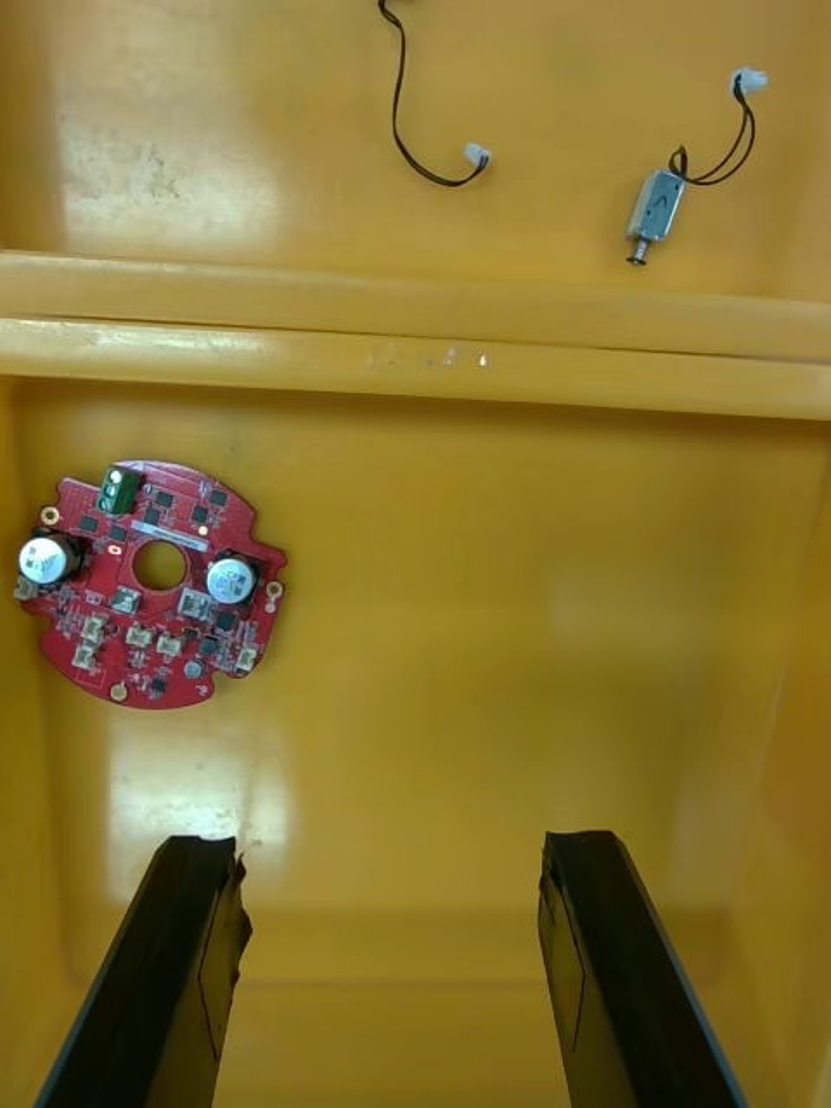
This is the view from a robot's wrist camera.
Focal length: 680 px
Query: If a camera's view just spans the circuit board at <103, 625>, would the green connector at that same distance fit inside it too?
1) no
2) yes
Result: 2) yes
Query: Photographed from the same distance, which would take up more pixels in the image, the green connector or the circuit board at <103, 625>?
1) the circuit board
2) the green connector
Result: 1) the circuit board
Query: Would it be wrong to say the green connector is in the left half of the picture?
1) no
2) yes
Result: 1) no
